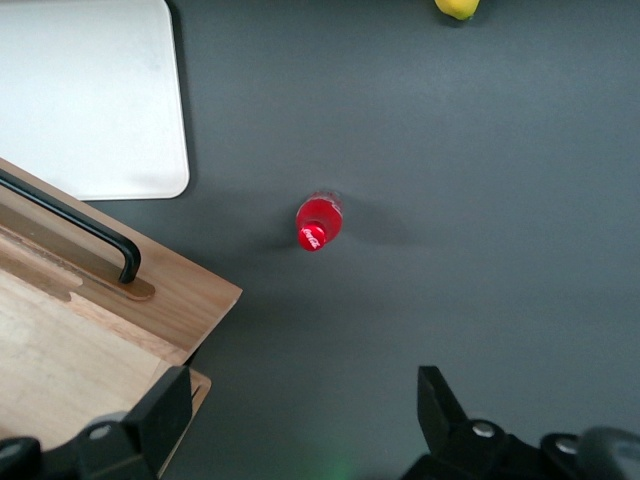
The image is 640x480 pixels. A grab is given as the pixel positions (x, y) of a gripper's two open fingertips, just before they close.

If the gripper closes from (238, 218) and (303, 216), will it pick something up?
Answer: No

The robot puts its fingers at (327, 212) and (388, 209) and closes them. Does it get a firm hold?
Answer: No

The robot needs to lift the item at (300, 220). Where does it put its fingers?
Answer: [[284, 231], [350, 227]]

